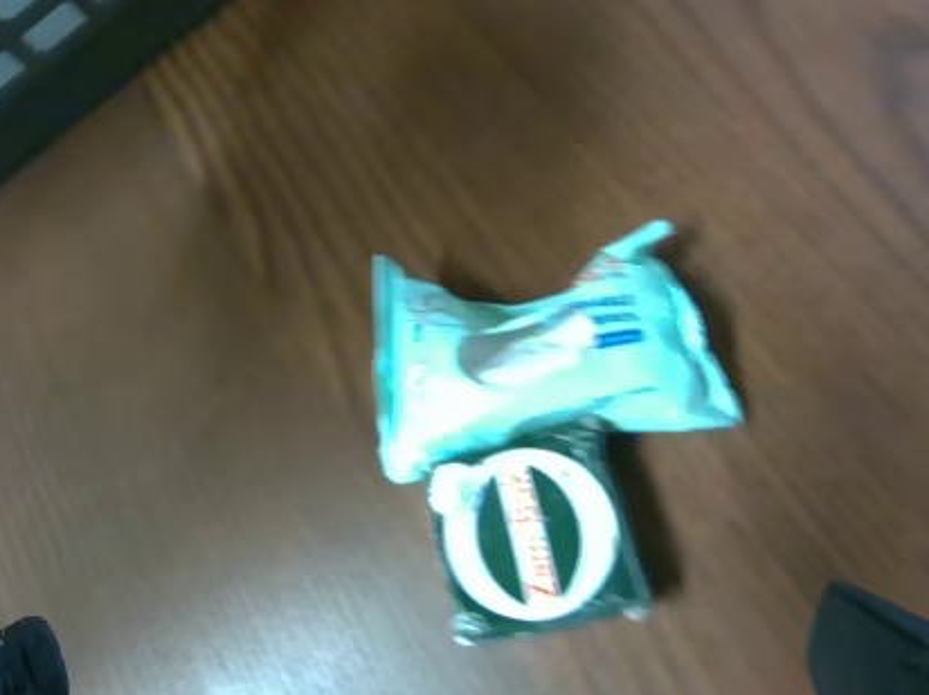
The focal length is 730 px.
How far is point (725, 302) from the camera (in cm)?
26.4
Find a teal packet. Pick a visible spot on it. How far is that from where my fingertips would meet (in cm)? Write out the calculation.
Where the fingertips would meet: pixel (417, 669), depth ≈ 9.5 cm
Teal packet: pixel (493, 369), depth ≈ 24.4 cm
Ahead = object depth − fingertip depth = 24.4 − 9.5 = 14.9 cm
Right of the fingertips ≈ 2.5 cm
Down from the fingertips ≈ -4.5 cm
Total distance = √(ahead² + right² + down²) = √(14.9² + 2.5² + (-4.5)²) = 15.8 cm
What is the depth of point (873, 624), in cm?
8.0
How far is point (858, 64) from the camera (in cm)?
27.3
